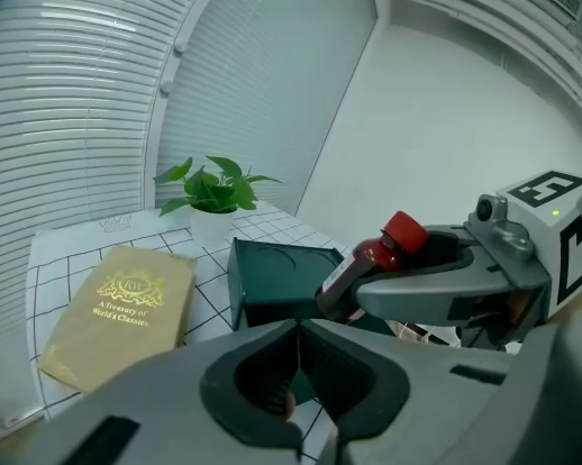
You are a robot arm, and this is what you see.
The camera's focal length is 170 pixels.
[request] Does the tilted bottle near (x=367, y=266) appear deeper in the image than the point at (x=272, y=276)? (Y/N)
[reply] N
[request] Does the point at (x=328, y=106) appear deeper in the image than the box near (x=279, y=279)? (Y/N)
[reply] Y
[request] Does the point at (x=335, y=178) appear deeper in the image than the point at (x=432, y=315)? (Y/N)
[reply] Y
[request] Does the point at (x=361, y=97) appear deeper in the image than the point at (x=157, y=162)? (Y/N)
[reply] Y
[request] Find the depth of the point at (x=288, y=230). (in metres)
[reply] Roughly 0.591 meters.
